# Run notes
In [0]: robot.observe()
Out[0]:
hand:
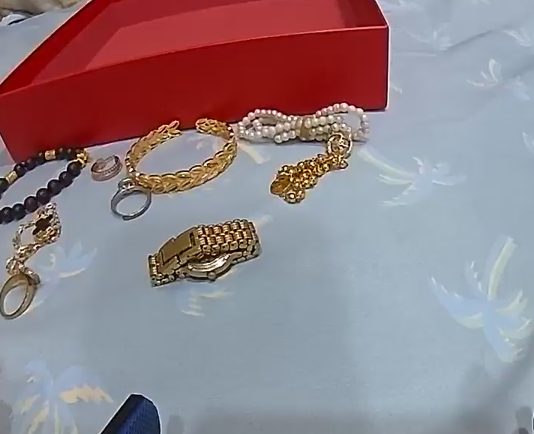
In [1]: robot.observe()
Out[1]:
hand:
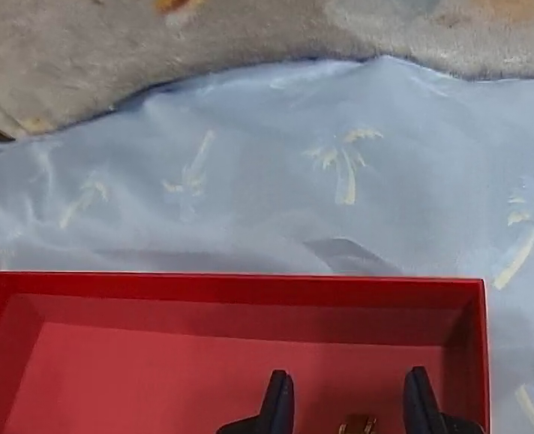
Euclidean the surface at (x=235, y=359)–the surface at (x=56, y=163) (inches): 9
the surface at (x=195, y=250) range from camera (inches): 9
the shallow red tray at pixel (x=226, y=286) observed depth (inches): 7
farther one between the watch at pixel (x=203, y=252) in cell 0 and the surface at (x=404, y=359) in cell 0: watch at pixel (x=203, y=252) in cell 0
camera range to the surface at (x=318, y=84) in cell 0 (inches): 9
